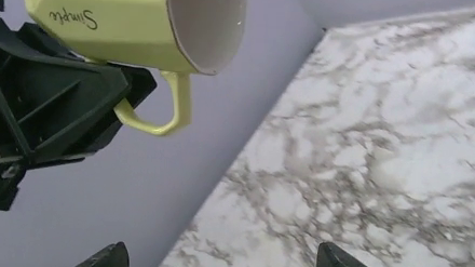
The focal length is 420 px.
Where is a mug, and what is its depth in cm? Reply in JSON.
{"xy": [158, 1], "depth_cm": 18.9}
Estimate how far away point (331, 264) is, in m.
0.121
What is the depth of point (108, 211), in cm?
79.0
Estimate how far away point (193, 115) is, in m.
0.820
